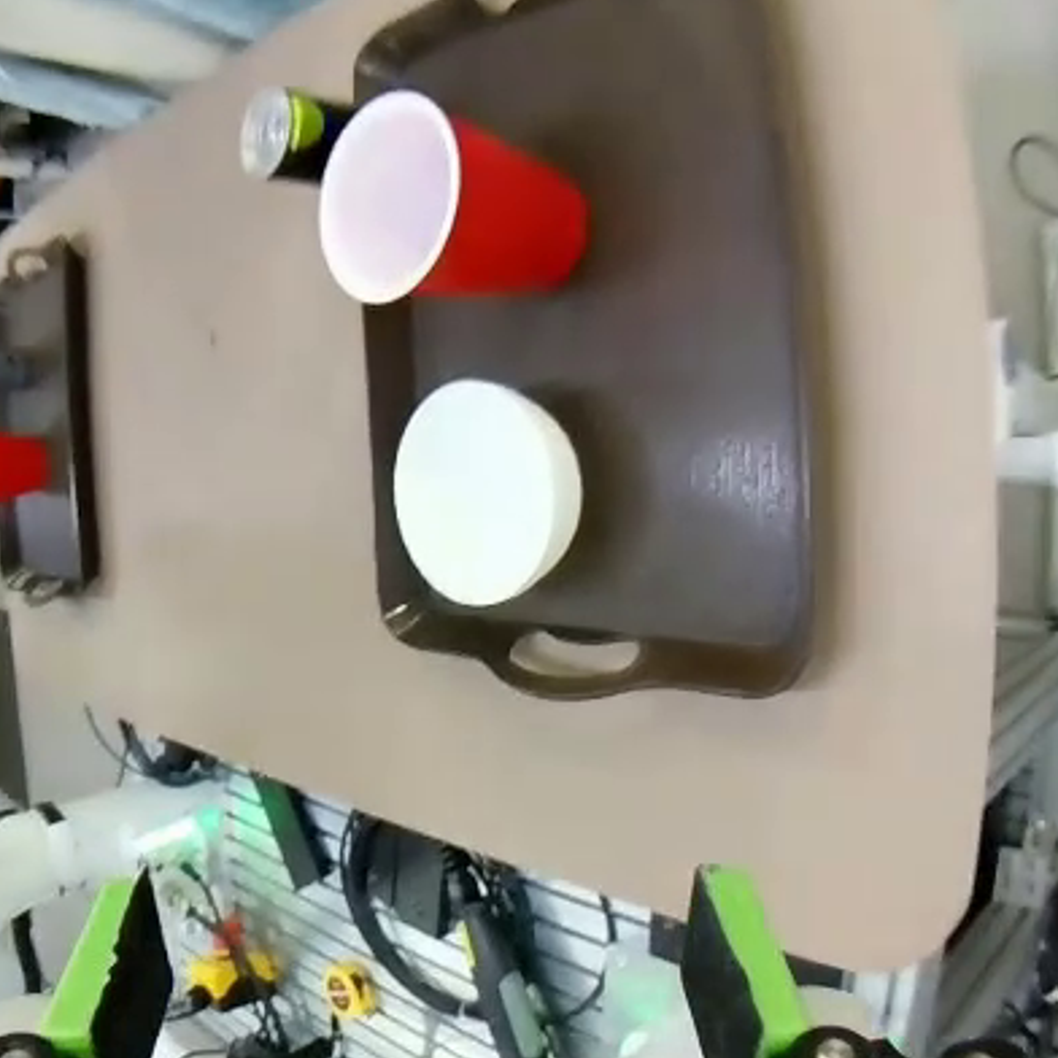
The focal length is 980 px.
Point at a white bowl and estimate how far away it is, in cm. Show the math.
Pixel: (489, 481)
Endpoints: (488, 381), (488, 605)
Size in pixels = 605 − 381 = 224 px
Actual size ≈ 11.0 cm
Depth = focal length × actual size ÷ size in pixels = 980 × 11.0 ÷ 224 = 48.1 cm
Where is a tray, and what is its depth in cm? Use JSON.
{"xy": [627, 76], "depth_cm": 43.3}
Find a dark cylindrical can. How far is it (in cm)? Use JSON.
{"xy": [292, 130], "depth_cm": 46.1}
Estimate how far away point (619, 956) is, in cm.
70.8
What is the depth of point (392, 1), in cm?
55.0
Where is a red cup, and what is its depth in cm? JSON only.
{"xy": [446, 228], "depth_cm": 39.0}
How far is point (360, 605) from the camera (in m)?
0.66
